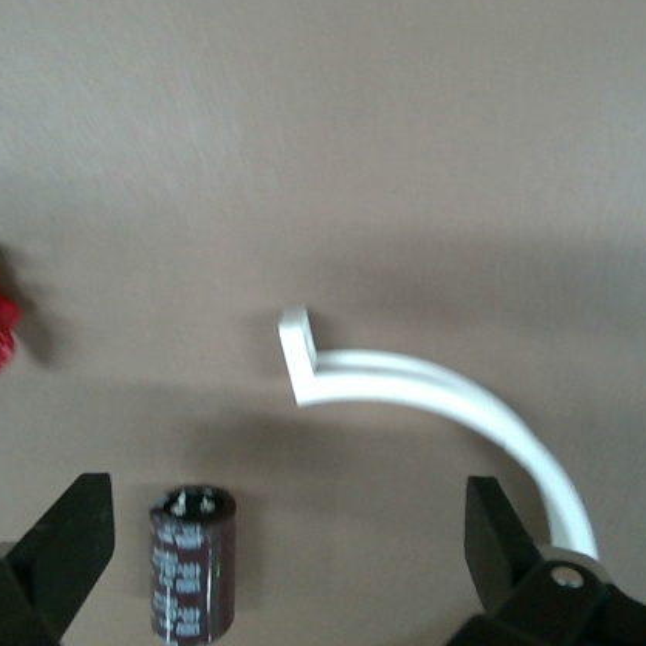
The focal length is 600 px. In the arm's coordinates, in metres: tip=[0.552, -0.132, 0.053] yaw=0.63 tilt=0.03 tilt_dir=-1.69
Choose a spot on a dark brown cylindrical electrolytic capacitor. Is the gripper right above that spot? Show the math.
Dark brown cylindrical electrolytic capacitor: pixel (192, 521)
Where the gripper would land: (301, 432)
Gap right in the image ~ -0.036 m
Gap up in the image ~ -0.023 m
Image right, in the arm's axes = (cos(yaw), sin(yaw)) = (cos(0.63), sin(0.63)) = (0.808, 0.589)
Image up, in the arm's axes = (-sin(yaw), cos(yaw)) = (-0.589, 0.808)
Move = gap right * image right + gap up * image up = -0.036 * (0.808, 0.589) + (-0.023) * (-0.589, 0.808) = (-0.016, -0.040) m
Target = tip + move = (0.552, -0.132) + (-0.016, -0.040) = (0.536, -0.172) m
Length of the move = sqrt((-0.016)**2 + (-0.040)**2) = 0.043 m
Lined up (within 0.02 m)? 0.043 >= 0.02, so no
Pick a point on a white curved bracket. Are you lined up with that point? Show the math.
White curved bracket: pixel (337, 374)
Where the gripper would land: (301, 432)
Gap right in the image ~ 0.013 m
Gap up in the image ~ 0.029 m
Image right, in the arm's axes = (cos(yaw), sin(yaw)) = (cos(0.63), sin(0.63)) = (0.808, 0.589)
Image up, in the arm's axes = (-sin(yaw), cos(yaw)) = (-0.589, 0.808)
Move = gap right * image right + gap up * image up = 0.013 * (0.808, 0.589) + 0.029 * (-0.589, 0.808) = (-0.007, 0.031) m
Target = tip + move = (0.552, -0.132) + (-0.007, 0.031) = (0.545, -0.101) m
Length of the move = sqrt((-0.007)**2 + 0.031**2) = 0.032 m
Lined up (within 0.02 m)? 0.032 >= 0.02, so no
